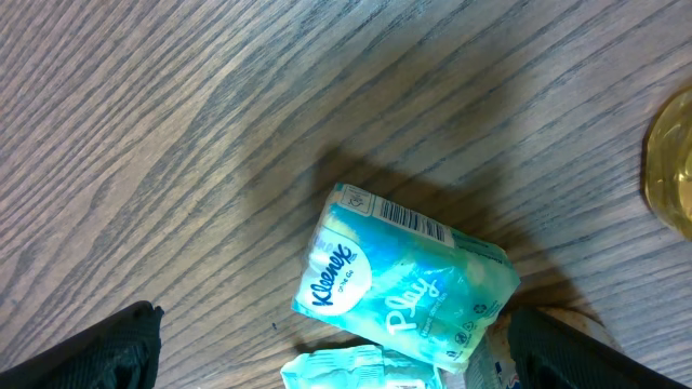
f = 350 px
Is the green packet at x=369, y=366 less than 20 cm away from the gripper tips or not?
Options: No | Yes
Yes
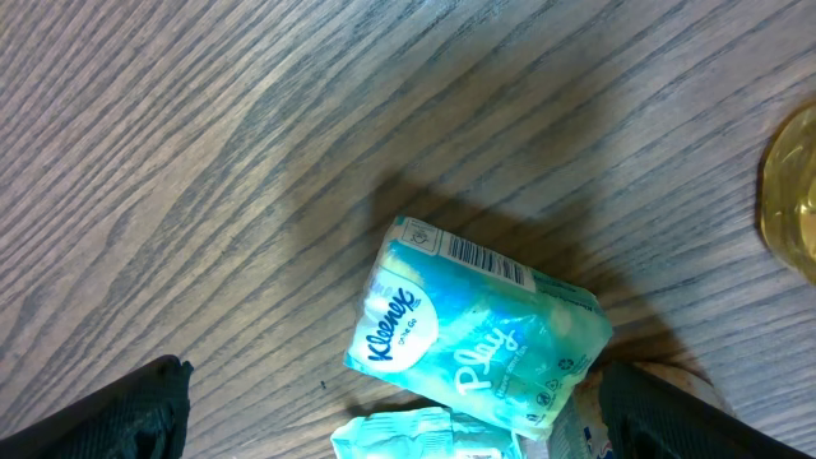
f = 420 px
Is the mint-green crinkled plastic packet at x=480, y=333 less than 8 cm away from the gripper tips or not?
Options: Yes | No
Yes
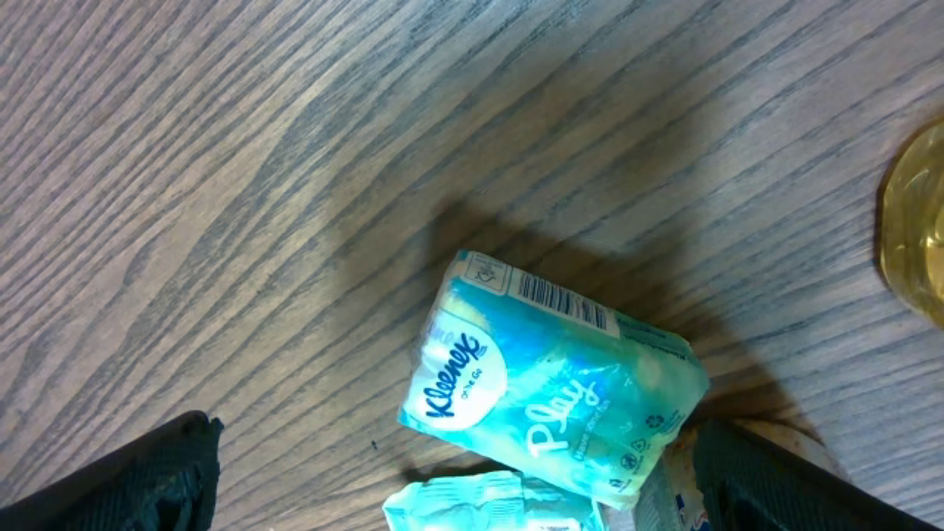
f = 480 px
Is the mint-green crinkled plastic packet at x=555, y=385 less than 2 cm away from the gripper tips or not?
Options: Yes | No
No
